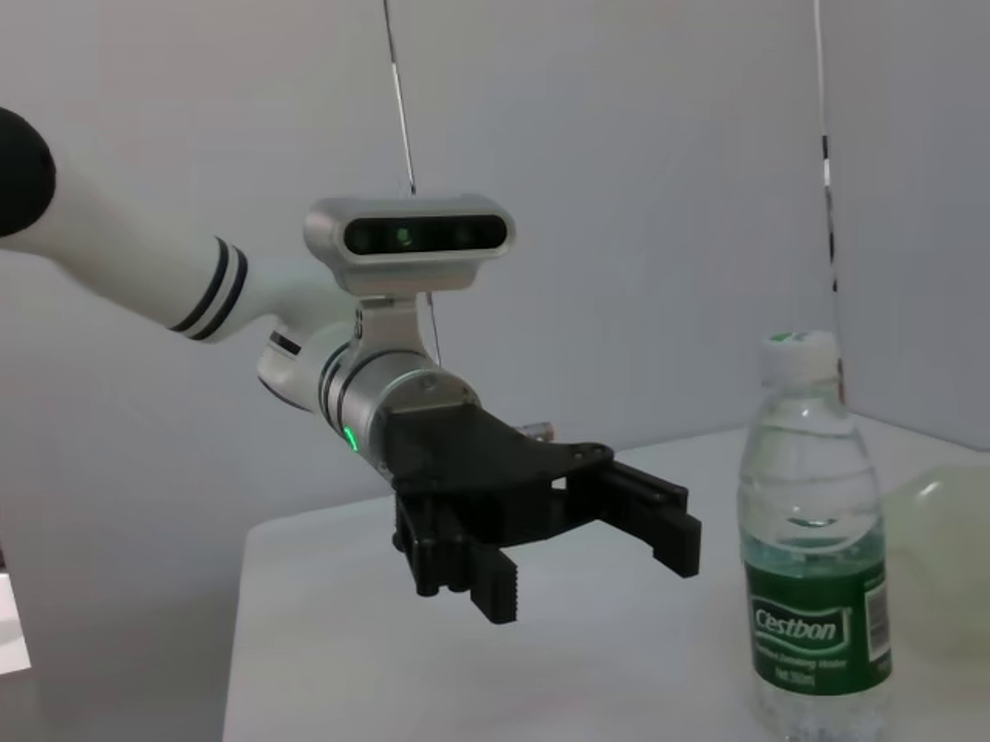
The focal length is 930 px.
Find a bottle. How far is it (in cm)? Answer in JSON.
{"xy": [809, 490], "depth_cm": 38.7}
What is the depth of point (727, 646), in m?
0.507
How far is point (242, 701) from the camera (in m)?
0.520
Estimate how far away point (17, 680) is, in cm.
83.5
